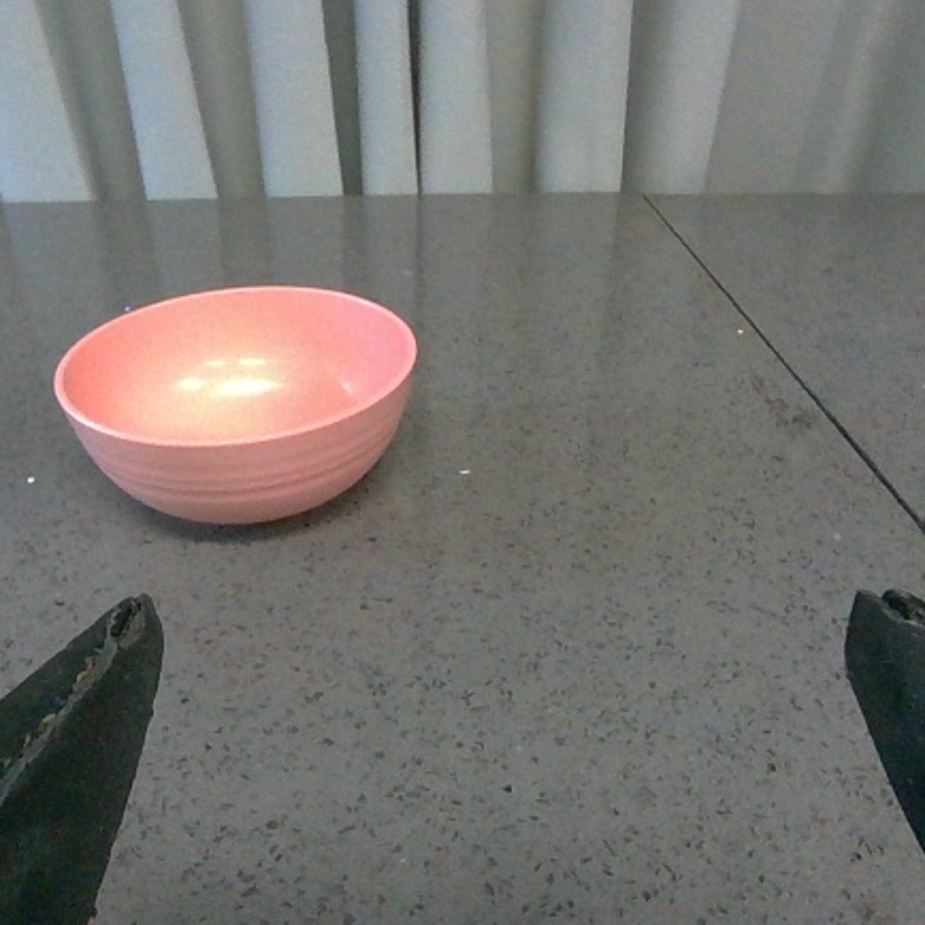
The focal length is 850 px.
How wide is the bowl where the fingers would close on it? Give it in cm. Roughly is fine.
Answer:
11 cm
